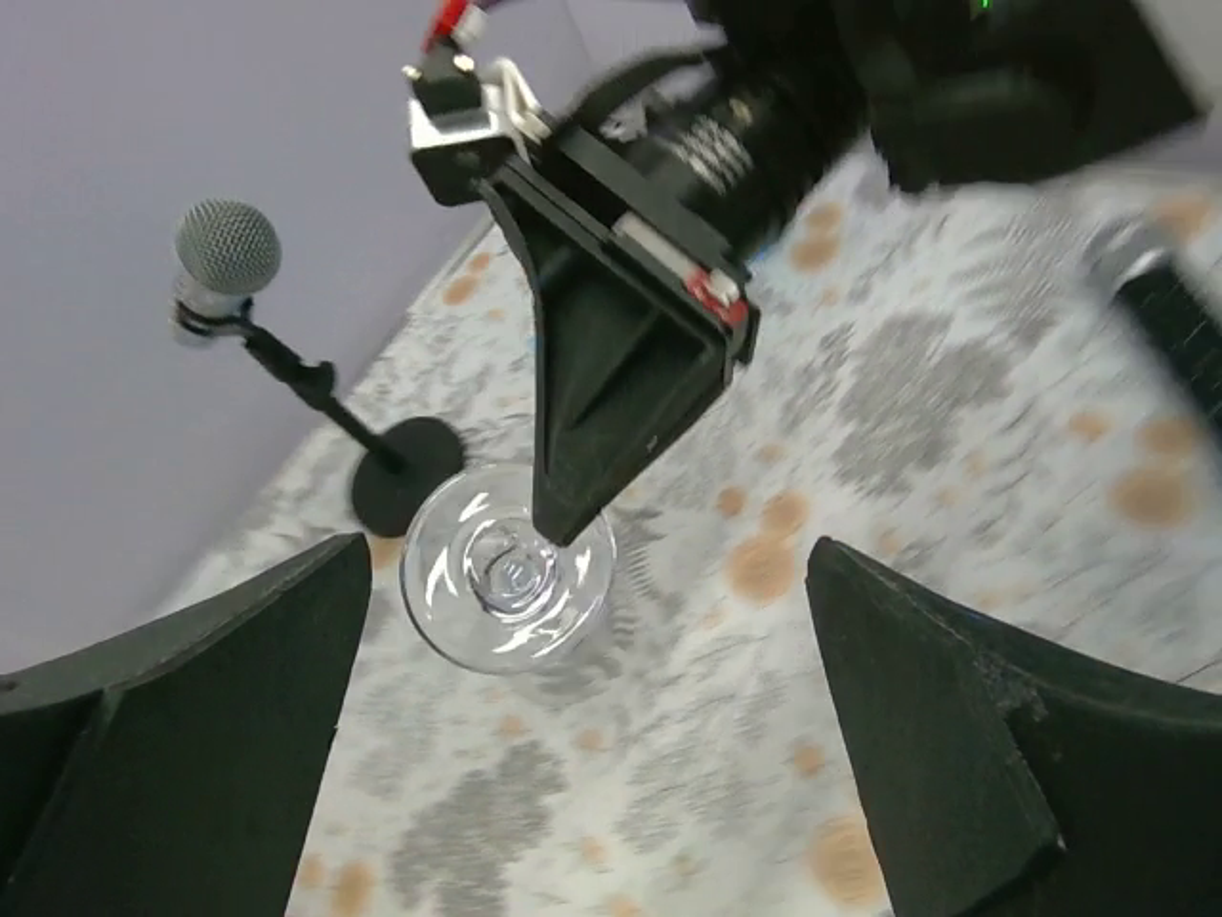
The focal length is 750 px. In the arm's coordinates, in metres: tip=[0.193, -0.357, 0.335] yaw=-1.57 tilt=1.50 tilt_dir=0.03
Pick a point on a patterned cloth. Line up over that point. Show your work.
Patterned cloth: pixel (944, 411)
Going straight down, the gripper lands at: (839, 825)
Gap right in the picture ~ 0.109 m
Gap up in the picture ~ 0.239 m
Picture right, in the arm's axes = (cos(yaw), sin(yaw)) = (cos(-1.57), sin(-1.57)) = (0.001, -1.000)
Picture up, in the arm's axes = (-sin(yaw), cos(yaw)) = (1.000, 0.001)
Move = gap right * picture right + gap up * picture up = 0.109 * (0.001, -1.000) + 0.239 * (1.000, 0.001) = (0.239, -0.109) m
Target = tip + move = (0.193, -0.357) + (0.239, -0.109) = (0.432, -0.466) m
Distance to move = sqrt(0.239**2 + (-0.109)**2) = 0.263 m
Already lined up (within 0.02 m)? 0.263 >= 0.02, so no
